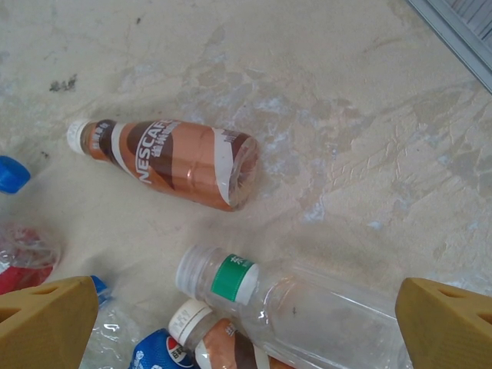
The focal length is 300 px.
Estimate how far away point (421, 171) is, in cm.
24.0
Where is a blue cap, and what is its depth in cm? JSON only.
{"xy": [14, 176], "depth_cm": 25.3}
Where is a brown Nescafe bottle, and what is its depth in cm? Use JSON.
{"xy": [204, 164], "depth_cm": 19.9}
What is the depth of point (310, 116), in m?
0.26
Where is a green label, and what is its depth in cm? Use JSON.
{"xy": [229, 276], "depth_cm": 20.2}
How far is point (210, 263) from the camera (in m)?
0.21
